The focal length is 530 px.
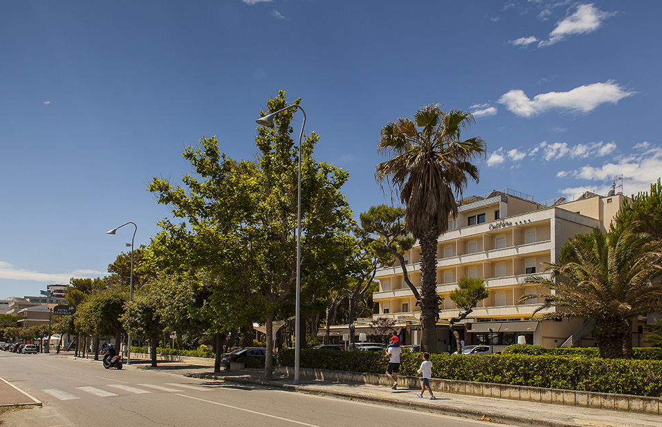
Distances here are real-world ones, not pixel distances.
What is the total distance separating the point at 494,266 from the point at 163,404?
37.3 metres

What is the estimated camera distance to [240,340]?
4606 centimetres

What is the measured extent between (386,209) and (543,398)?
23.6m

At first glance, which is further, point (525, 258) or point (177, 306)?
point (525, 258)

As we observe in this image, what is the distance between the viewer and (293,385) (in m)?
19.6

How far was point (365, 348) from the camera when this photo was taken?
1528 inches

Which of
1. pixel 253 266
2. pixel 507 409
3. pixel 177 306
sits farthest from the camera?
pixel 177 306

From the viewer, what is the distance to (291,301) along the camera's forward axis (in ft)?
83.6

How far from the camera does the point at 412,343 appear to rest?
5204 cm

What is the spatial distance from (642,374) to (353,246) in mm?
13682

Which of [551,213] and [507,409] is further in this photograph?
[551,213]

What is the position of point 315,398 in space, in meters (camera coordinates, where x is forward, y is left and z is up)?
(16.73, 0.46, -5.73)

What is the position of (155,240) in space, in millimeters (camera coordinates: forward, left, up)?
(22452, 7203, -1124)

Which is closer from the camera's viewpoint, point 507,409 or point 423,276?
point 507,409

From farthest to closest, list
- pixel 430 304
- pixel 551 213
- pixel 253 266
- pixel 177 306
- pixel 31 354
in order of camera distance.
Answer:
pixel 31 354, pixel 551 213, pixel 177 306, pixel 253 266, pixel 430 304

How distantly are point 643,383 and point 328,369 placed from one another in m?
12.7

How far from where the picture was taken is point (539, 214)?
139 feet

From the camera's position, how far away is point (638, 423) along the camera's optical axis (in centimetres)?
1044

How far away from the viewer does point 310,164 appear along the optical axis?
23.6 meters

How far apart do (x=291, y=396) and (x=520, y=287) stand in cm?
3161

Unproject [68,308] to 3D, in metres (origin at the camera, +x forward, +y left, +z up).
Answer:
(57.52, 27.35, -9.92)

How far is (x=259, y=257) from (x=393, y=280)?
1426 inches

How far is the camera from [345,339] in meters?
43.0
